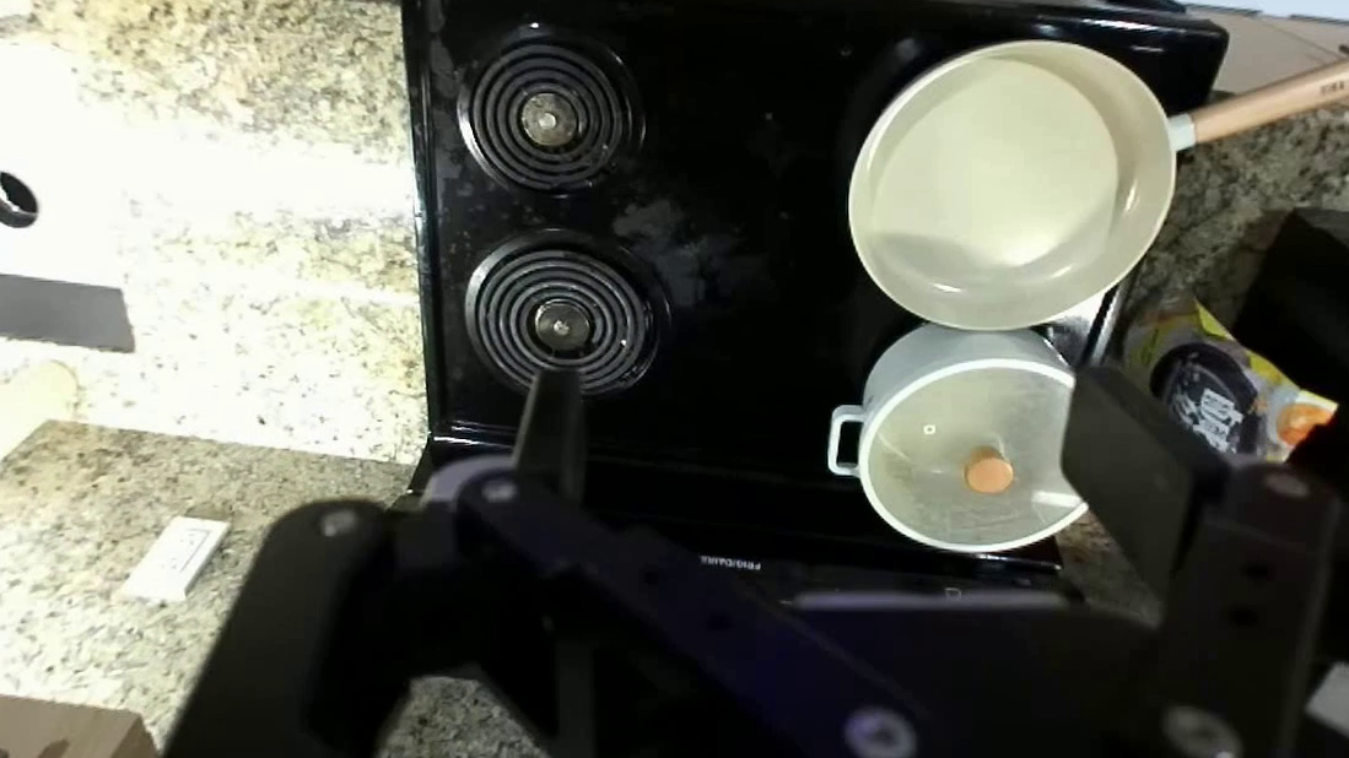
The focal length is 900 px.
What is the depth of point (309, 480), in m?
1.138
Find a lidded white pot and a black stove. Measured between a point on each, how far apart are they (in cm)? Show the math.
Lidded white pot: at (953, 416), depth ≈ 89.7 cm
Black stove: at (733, 122), depth ≈ 87.2 cm
Gap across the image ≈ 36.3 cm
Depth gap = 89.7 − 87.2 = 2.5 cm
Straight-line distance = √(gap across the image² + depth gap²) = √(36.3² + 2.5²) = 36.4 cm
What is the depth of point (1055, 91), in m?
0.810
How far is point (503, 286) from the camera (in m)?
0.977
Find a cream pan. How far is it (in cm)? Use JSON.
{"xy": [1009, 171], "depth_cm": 85.2}
